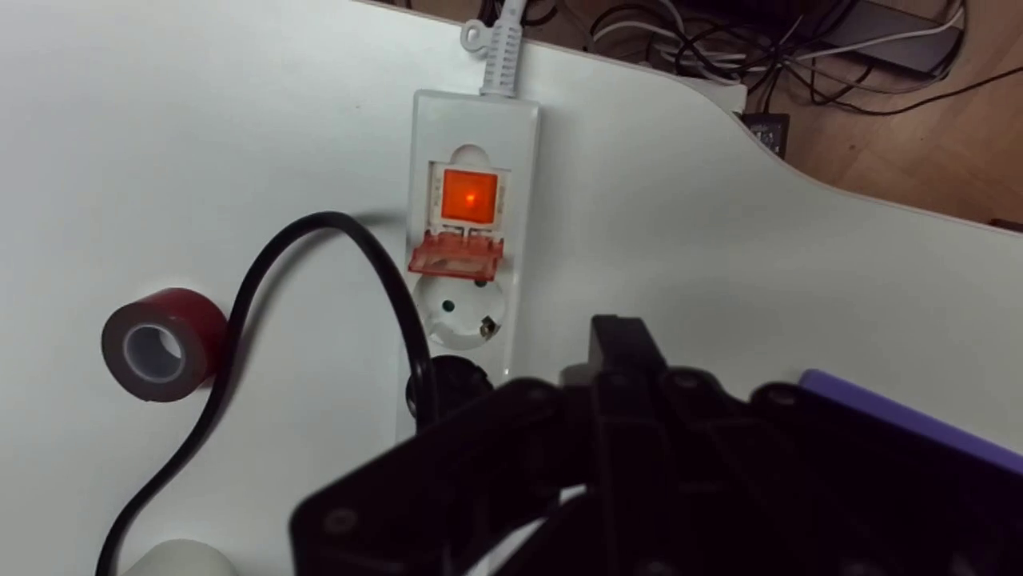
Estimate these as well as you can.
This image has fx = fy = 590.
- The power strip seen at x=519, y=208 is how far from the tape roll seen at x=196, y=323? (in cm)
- Best guess: 16.6 cm.
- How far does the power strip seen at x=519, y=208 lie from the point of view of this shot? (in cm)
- I'd estimate 23.1 cm.
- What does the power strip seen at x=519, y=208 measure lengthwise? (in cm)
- About 10.6 cm, I think.
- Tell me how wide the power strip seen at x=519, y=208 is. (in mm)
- I'd estimate 47 mm.
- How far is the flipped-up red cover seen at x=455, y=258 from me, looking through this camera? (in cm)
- It's roughly 22.4 cm from the lens.
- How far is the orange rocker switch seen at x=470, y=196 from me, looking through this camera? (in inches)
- About 9.1 in from the camera.
